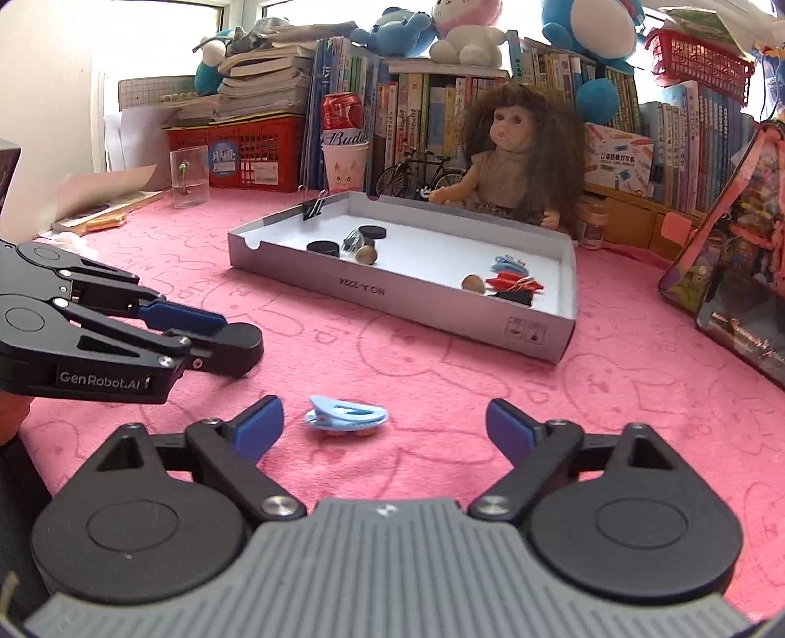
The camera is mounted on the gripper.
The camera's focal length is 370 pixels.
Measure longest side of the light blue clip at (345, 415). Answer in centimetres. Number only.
3.8
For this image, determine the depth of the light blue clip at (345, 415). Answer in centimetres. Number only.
16.7
